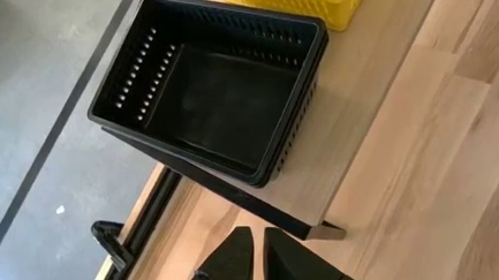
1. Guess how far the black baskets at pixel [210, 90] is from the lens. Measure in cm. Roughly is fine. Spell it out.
Thirty-four centimetres.
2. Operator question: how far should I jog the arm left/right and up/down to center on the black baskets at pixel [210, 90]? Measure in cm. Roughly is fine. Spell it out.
Left by three centimetres, then up by two centimetres.
